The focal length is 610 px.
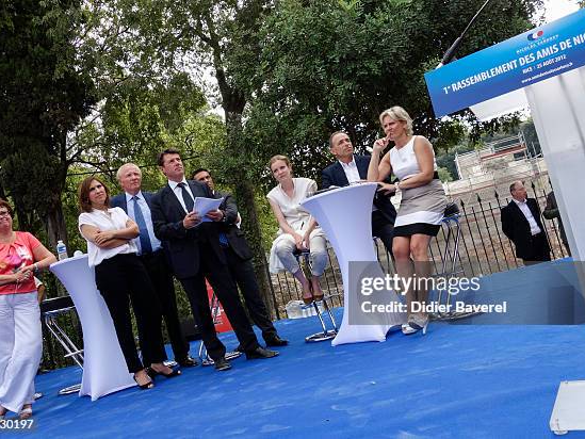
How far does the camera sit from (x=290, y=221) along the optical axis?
548cm

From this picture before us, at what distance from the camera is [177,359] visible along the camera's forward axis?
5694 mm

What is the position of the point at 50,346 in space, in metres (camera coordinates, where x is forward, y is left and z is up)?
(10.22, 4.09, -2.15)

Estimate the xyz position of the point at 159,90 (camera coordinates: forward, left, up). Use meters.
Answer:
(11.41, 2.51, 2.44)

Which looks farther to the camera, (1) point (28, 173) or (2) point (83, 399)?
(1) point (28, 173)

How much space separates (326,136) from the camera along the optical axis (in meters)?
9.96

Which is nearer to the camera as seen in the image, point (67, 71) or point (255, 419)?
point (255, 419)

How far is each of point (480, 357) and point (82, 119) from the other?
1089 centimetres

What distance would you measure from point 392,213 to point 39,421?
3157mm

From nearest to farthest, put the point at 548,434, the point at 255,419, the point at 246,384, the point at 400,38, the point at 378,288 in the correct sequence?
1. the point at 548,434
2. the point at 255,419
3. the point at 246,384
4. the point at 378,288
5. the point at 400,38

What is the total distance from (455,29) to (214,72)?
16.1 ft

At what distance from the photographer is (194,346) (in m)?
7.74

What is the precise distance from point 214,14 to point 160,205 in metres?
7.42

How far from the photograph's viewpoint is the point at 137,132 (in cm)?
1250

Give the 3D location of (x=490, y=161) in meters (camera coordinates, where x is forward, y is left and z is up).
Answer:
(23.60, -7.70, 2.26)

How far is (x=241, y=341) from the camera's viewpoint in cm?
493

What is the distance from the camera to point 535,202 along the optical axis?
25.2 ft

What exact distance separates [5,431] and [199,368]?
1.64 meters

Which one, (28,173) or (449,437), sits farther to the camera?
(28,173)

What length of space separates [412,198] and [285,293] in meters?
16.6

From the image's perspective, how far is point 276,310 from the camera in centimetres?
1115

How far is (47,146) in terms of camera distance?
436 inches

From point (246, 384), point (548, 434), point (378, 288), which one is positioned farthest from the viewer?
point (378, 288)
